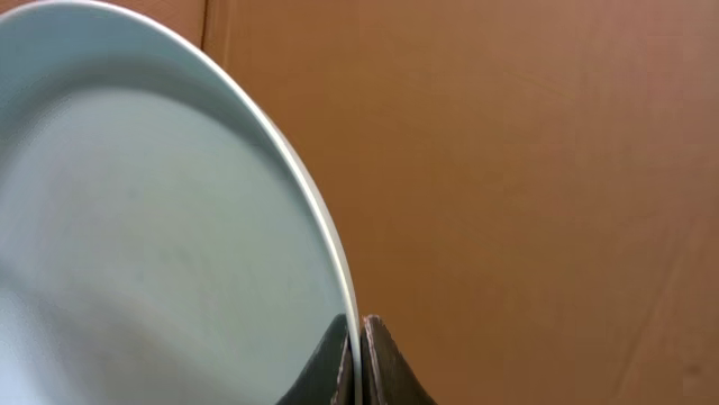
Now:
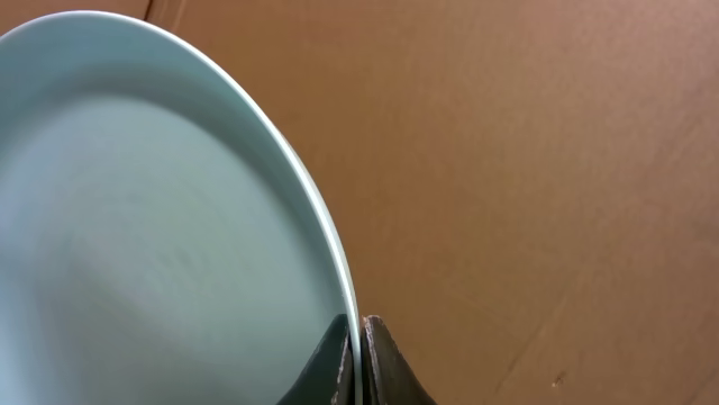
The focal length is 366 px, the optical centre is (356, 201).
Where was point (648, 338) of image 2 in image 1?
out of view
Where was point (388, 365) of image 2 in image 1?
on the gripper
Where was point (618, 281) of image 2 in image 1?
out of view
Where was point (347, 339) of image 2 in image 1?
on the gripper
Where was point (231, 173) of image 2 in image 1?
[228, 220]
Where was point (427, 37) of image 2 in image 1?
[446, 36]
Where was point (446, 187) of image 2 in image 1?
[498, 182]
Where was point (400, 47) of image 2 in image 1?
[421, 54]
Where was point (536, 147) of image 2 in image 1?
[590, 120]
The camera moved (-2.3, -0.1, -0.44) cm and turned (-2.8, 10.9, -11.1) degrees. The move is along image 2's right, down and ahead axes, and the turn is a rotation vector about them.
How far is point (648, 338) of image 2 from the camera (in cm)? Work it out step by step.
Match in image 1: out of view, so can't triangulate
Depth by eye ≈ 35.2 cm
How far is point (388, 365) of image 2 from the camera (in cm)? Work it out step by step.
Match in image 1: it moves with the camera, so can't triangulate
Depth by eye ≈ 6.6 cm
